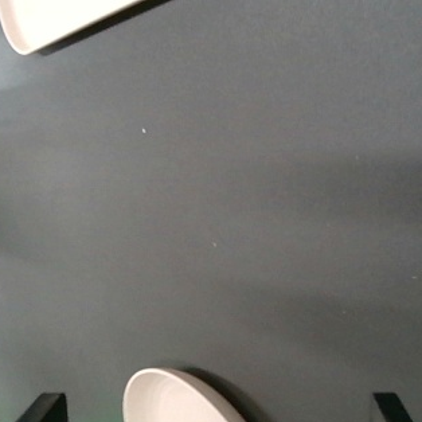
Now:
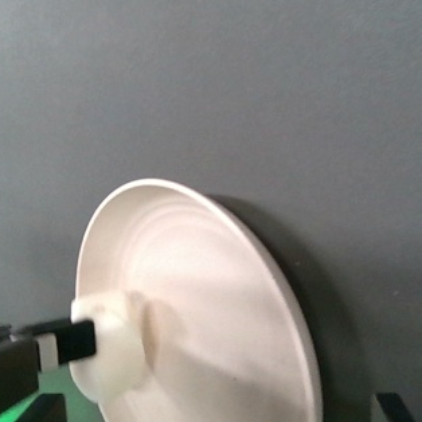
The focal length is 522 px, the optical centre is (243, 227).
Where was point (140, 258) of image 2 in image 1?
[165, 398]
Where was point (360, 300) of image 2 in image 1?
out of view
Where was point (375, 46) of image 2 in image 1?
[285, 319]
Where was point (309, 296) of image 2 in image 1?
out of view
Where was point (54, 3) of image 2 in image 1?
[77, 215]
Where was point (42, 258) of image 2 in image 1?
[92, 375]
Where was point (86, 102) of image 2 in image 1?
[111, 287]
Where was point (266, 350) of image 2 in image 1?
out of view
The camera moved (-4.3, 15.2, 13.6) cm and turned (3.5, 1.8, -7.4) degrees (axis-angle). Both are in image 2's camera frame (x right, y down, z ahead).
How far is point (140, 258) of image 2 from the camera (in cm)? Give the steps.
Same point in image 1: (165, 398)
Lens distortion: small
Corrected for the turn = (165, 398) rotated by (-3.5, -1.8, 7.4) degrees = (122, 422)
Shift in y = 422 - 258 = 164 px
Pixels from centre = 422 - 227 = 195 px
Depth = (focal length × move down - pixels from centre × move ahead) / shift = (522 × 15.2 - 195 × 13.6) / 164 = (7934.4 - 2652) / 164 = 5282.4 / 164 = 32.2 cm
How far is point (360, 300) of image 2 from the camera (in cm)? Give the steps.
Same point in image 1: out of view, so can't triangulate
Depth by eye ≈ 22.1 cm
